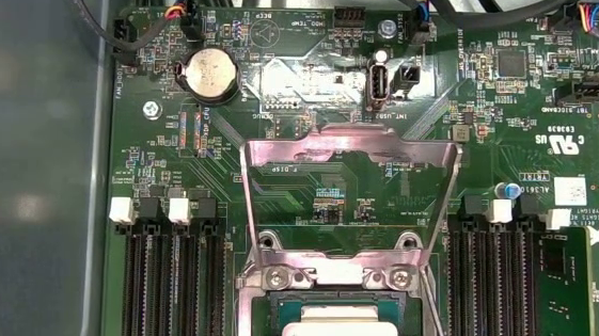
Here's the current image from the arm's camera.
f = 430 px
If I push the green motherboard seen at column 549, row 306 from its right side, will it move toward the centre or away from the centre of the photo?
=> Toward the centre.
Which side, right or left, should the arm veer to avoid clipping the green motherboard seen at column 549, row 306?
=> Left.
